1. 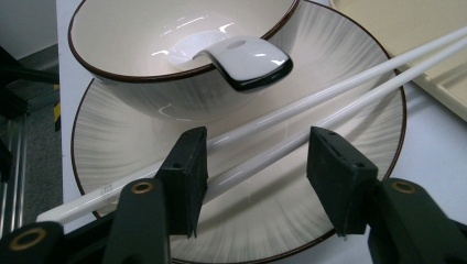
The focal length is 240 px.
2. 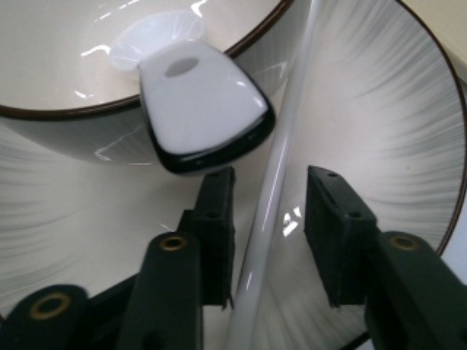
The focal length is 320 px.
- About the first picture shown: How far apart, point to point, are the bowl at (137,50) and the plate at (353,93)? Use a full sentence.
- Taking depth into account, the bowl at (137,50) and the plate at (353,93) are 13.2 centimetres apart.
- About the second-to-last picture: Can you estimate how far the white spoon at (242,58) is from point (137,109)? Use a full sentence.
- The distance separating point (137,109) and the white spoon at (242,58) is roughly 6.8 centimetres.
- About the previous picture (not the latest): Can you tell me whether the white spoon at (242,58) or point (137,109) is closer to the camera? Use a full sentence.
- Between the white spoon at (242,58) and point (137,109), the one closer to the camera is the white spoon at (242,58).
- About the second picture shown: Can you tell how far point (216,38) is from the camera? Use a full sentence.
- Relative to the camera, point (216,38) sits at a depth of 13.6 centimetres.
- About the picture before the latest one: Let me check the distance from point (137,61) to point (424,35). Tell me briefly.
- Straight-line distance, point (137,61) to point (424,35): 19.5 centimetres.
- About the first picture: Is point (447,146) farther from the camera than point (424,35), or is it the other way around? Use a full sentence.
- When point (447,146) and point (424,35) are compared by camera distance, the farther is point (424,35).
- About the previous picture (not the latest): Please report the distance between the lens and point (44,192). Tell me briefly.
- Point (44,192) lies at roughly 90.3 centimetres from the camera.
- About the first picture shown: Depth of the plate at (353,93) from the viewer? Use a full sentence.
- The camera is separated from the plate at (353,93) by 14.3 centimetres.
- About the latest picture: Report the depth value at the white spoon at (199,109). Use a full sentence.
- The camera sees the white spoon at (199,109) at a depth of 4.5 centimetres.
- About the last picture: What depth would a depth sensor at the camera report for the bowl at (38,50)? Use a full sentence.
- The photo places the bowl at (38,50) at a depth of 11.4 centimetres.
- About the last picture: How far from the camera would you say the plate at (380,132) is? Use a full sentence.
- In camera coordinates, the plate at (380,132) has a depth of 12.2 centimetres.
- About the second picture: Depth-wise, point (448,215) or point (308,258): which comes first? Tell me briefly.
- Depth-wise, of point (448,215) and point (308,258), the nearer is point (448,215).
